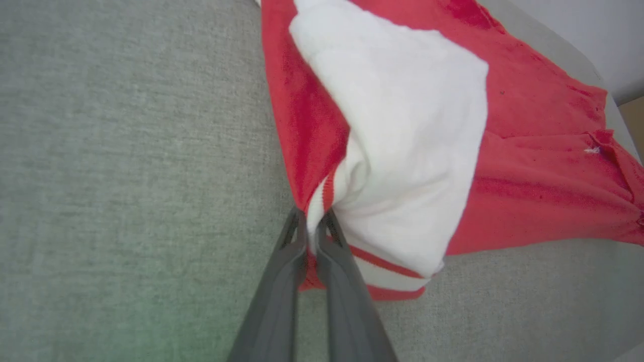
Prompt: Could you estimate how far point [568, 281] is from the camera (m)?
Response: Its depth is about 0.182 metres.

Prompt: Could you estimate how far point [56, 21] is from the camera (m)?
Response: Its depth is about 0.095 metres.

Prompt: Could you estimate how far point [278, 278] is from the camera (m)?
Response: Its depth is about 0.067 metres.

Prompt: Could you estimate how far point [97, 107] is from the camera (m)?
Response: Its depth is about 0.093 metres.

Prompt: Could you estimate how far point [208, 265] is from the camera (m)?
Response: Its depth is about 0.096 metres.

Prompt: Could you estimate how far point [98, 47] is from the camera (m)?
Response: Its depth is about 0.098 metres.

